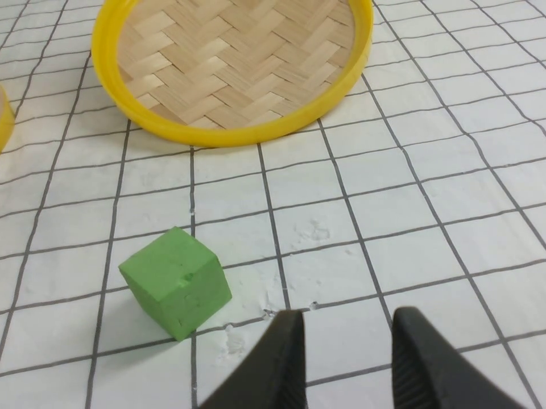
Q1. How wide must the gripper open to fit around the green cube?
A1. 0.044 m

